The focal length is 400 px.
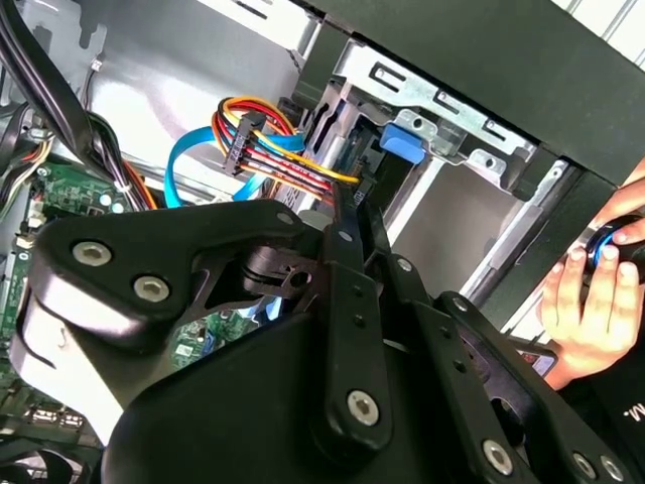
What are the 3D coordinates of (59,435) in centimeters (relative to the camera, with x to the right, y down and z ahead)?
(-23.3, 17.5, 35.2)

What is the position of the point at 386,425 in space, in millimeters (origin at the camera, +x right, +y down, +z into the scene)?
(11, 31, 66)

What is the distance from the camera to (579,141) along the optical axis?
0.143m

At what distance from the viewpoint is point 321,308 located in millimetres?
90

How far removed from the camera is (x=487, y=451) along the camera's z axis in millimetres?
66

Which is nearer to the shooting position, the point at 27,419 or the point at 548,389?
the point at 548,389

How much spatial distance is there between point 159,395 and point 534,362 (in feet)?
1.591

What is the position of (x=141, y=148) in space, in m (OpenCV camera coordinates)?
(-0.132, -0.066, 0.292)

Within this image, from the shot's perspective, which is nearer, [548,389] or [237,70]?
[548,389]

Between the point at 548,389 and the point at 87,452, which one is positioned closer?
the point at 548,389

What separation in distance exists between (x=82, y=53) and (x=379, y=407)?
0.231 meters

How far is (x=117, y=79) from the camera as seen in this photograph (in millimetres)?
269

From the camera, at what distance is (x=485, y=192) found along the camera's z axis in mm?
214

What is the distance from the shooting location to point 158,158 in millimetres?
297

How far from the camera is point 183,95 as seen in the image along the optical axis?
27.9 cm

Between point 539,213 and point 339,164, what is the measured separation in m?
0.083

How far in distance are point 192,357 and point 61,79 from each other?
0.273 metres

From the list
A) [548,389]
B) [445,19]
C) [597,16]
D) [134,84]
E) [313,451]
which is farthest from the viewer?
[597,16]

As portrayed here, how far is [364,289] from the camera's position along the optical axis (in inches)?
3.83

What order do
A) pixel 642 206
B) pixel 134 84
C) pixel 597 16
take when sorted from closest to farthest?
pixel 134 84, pixel 597 16, pixel 642 206

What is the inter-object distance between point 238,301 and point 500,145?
10.7cm

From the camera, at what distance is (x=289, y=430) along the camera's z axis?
0.065m

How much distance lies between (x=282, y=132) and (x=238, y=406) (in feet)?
0.542
